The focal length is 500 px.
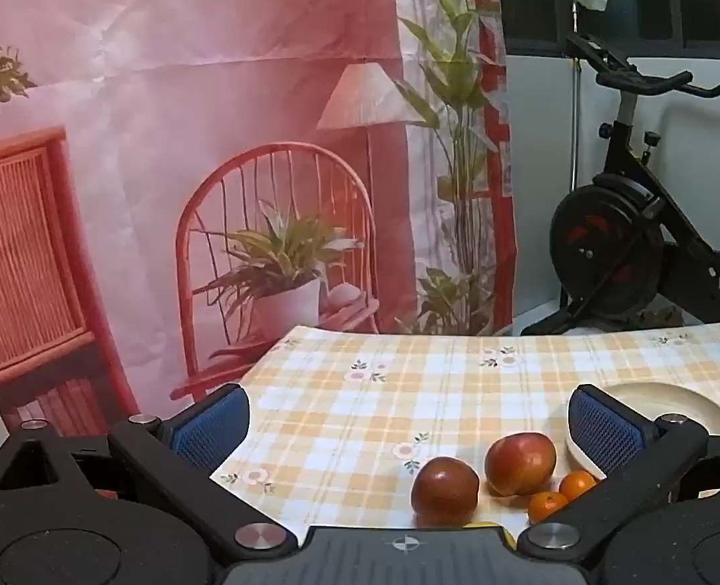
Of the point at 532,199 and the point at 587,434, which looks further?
the point at 532,199

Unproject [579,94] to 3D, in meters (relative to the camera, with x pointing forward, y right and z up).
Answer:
(1.708, 0.854, 0.779)

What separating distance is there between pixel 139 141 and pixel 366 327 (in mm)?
580

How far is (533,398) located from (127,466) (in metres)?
0.563

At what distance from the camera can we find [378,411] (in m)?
0.597

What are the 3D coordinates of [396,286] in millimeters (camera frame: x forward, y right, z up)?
(1054, 77, 13)

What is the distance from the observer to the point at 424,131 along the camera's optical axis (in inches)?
39.33

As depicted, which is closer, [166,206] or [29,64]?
[29,64]

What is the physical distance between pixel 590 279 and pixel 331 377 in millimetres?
1249

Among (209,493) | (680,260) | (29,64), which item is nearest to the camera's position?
(209,493)

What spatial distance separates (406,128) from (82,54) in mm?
635

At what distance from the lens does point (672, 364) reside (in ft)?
1.898

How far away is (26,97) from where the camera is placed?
500mm

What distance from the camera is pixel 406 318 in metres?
1.092

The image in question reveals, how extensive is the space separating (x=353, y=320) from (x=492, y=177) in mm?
523

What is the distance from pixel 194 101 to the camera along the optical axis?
669 mm

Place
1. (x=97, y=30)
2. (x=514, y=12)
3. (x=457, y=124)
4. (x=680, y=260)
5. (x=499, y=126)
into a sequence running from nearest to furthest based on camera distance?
(x=97, y=30), (x=457, y=124), (x=499, y=126), (x=680, y=260), (x=514, y=12)

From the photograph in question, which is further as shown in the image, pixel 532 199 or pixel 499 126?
pixel 532 199

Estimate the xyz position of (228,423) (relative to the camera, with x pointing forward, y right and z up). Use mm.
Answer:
(130, -36, -36)

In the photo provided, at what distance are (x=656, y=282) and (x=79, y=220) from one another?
1.543m

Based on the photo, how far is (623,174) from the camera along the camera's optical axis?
1.391 m

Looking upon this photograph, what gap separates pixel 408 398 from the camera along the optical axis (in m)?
0.618

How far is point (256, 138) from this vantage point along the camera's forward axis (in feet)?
2.474
